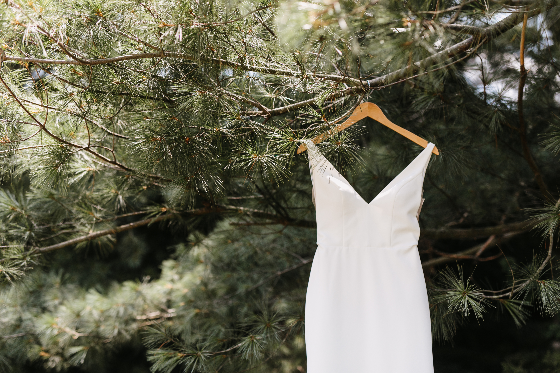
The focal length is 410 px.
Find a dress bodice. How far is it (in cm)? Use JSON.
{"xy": [364, 215], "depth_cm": 130.8}
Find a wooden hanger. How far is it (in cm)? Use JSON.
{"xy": [376, 116], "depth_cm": 136.1}
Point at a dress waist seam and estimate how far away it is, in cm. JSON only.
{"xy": [365, 247], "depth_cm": 130.3}
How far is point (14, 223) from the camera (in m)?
1.82
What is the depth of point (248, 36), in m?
1.29
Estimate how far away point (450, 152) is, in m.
1.78
